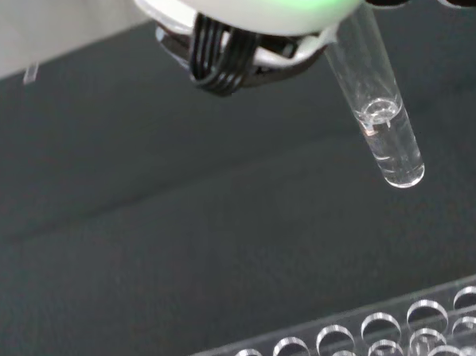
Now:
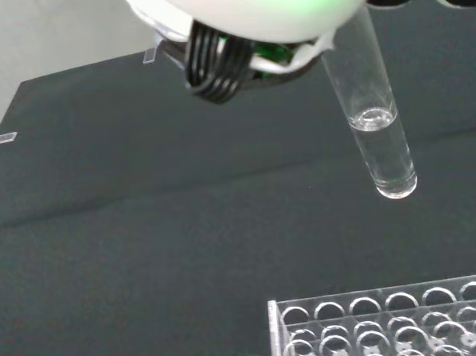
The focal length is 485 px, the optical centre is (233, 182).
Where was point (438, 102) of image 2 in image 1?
[324, 95]
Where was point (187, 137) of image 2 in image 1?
[60, 165]
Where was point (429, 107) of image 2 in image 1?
[315, 102]
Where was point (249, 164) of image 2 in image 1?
[125, 189]
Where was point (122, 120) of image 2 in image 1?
out of view
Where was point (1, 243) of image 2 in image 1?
out of view
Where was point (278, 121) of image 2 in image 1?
[159, 136]
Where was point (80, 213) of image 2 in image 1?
out of view
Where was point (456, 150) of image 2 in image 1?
[343, 148]
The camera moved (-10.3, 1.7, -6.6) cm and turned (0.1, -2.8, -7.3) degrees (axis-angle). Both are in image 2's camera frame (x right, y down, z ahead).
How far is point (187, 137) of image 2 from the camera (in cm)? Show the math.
In image 1: (60, 165)
Lens distortion: small
With the camera's turn undone = (60, 165) rotated by (-0.1, 2.8, 7.3) degrees = (90, 146)
Parallax in x = 90 - 187 = -97 px
Pixels from centre = 90 - 233 = -143 px
Depth = (focal length * move right - pixels from centre * move ahead) / parallax = (485 * (-10.3) - (-143) * (-6.6)) / (-97) = (-4995.5 - 943.8) / (-97) = -5939.3 / (-97) = 61.2 cm
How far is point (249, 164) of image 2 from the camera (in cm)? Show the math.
In image 1: (125, 189)
Lens distortion: small
With the camera's turn undone = (125, 189) rotated by (-0.1, 2.8, 7.3) degrees = (149, 178)
Parallax in x = 149 - 249 = -100 px
Pixels from centre = 149 - 233 = -84 px
Depth = (focal length * move right - pixels from centre * move ahead) / parallax = (485 * (-10.3) - (-84) * (-6.6)) / (-100) = (-4995.5 - 554.4) / (-100) = -5549.9 / (-100) = 55.5 cm
